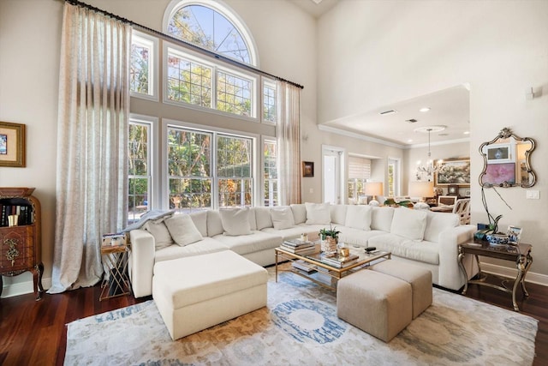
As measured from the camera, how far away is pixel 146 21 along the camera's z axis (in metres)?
3.70

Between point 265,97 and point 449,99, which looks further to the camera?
point 265,97

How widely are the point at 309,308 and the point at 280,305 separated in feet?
0.98

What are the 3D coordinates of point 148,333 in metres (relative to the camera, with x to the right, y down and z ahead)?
(-1.06, 1.28, 2.04)

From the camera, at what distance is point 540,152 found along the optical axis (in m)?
3.06

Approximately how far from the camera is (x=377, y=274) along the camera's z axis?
7.34 ft

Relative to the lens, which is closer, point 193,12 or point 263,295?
point 263,295

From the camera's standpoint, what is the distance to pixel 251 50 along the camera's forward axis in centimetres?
502

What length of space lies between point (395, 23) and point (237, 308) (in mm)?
5399

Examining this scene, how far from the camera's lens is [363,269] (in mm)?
2467

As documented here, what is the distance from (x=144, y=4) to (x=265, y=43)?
7.77 feet

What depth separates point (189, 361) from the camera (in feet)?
5.63

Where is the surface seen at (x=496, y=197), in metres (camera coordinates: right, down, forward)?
(3.16, 0.21, 3.42)

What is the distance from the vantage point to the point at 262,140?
16.7 ft

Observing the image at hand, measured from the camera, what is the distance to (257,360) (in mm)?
1716

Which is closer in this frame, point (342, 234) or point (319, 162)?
point (342, 234)

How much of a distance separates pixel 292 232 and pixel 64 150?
3369mm

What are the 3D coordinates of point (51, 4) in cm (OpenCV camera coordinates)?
(-278, -223, 301)

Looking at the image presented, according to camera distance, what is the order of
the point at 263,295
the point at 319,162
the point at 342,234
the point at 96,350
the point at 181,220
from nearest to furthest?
1. the point at 96,350
2. the point at 263,295
3. the point at 181,220
4. the point at 342,234
5. the point at 319,162

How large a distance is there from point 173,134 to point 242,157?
4.62 ft

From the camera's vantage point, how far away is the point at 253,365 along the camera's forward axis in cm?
167

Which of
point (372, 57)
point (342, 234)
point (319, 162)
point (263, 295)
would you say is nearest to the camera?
point (263, 295)

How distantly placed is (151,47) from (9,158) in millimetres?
2409
